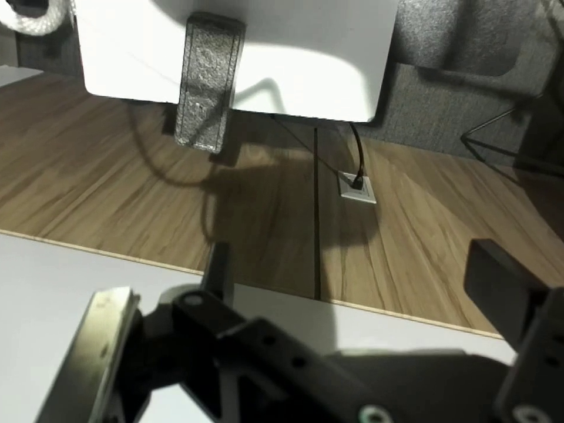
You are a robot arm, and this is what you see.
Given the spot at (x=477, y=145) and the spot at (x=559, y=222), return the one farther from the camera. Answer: The spot at (x=477, y=145)
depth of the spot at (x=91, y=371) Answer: Approximately 86 millimeters
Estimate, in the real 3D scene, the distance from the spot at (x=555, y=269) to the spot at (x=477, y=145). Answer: Approximately 608 millimeters
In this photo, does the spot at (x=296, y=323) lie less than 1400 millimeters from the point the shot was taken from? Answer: Yes
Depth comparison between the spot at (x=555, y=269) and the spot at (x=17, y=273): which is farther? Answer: The spot at (x=555, y=269)
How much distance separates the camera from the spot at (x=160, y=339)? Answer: Approximately 110 millimeters
